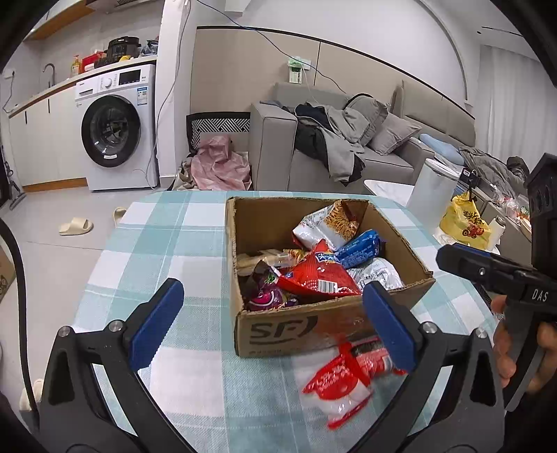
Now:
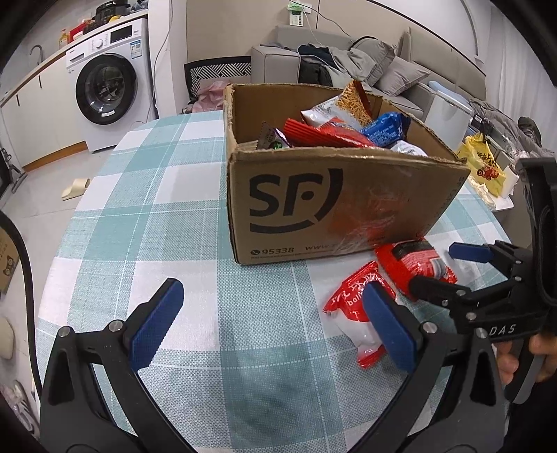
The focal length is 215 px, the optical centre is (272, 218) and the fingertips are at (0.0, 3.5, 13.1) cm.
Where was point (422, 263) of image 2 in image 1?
[373, 361]
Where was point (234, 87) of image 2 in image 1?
[235, 201]
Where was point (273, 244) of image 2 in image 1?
[266, 348]
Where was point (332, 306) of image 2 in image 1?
[308, 390]
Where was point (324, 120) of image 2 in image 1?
[312, 238]
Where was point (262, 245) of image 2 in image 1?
[258, 349]
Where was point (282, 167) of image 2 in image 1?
[274, 319]
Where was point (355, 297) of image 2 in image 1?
[325, 385]
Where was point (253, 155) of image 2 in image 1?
[254, 315]
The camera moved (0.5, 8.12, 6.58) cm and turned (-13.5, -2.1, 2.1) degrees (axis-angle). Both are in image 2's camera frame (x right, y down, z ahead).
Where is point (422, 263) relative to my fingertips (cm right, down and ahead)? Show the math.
In image 1: (373, 361)
Lens distortion: too large to triangulate
Depth by eye ≈ 19.2 cm
Right of the camera ≈ 16.6 cm
Down from the camera ≈ 5.0 cm
Offset = (right, down, depth) - fingertips = (16.6, 5.0, 19.2) - (0.0, 3.5, 13.1) = (16.6, 1.5, 6.1) cm
Between the fingers? no
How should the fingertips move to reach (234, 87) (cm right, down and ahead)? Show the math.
In image 1: (235, 201)
Lens distortion: too large to triangulate
Depth by eye ≈ 25.9 cm
Right of the camera ≈ -5.4 cm
Down from the camera ≈ -18.4 cm
Offset = (right, down, depth) - fingertips = (-5.4, -18.4, 25.9) - (0.0, 3.5, 13.1) = (-5.4, -21.9, 12.8) cm
Between the fingers? no
